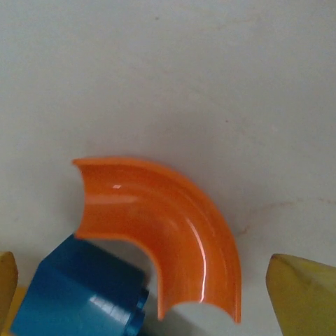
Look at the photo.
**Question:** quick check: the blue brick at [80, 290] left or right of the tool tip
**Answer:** left

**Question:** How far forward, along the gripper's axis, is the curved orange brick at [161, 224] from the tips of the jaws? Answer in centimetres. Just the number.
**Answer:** 1.7

